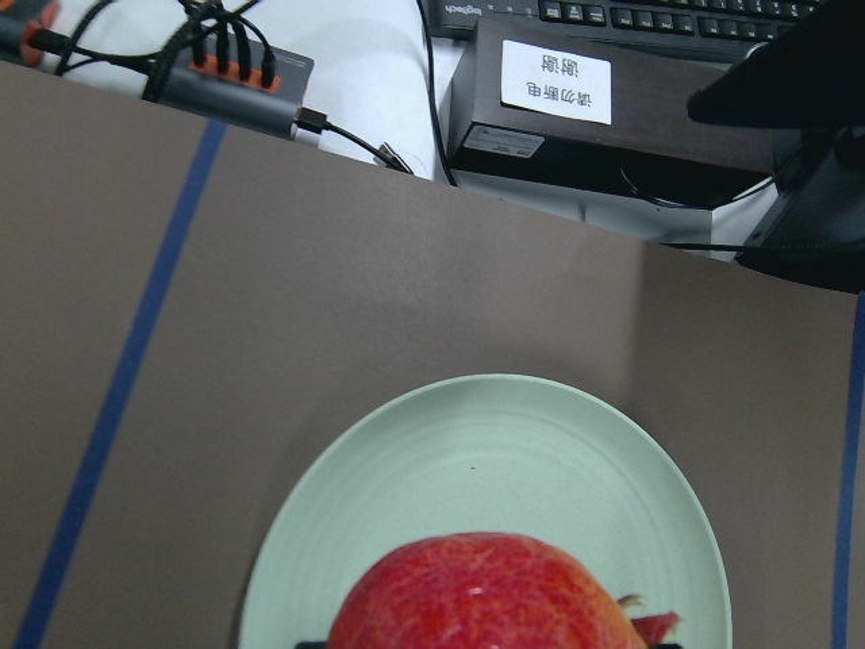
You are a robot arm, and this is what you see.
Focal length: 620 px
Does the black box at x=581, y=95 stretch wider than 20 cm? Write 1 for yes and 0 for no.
0
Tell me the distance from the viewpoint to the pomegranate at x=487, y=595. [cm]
15.3 cm
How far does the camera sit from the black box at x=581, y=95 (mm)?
432 mm
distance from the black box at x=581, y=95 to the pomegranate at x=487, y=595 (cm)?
36.9 cm
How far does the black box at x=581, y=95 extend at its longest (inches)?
9.3 in
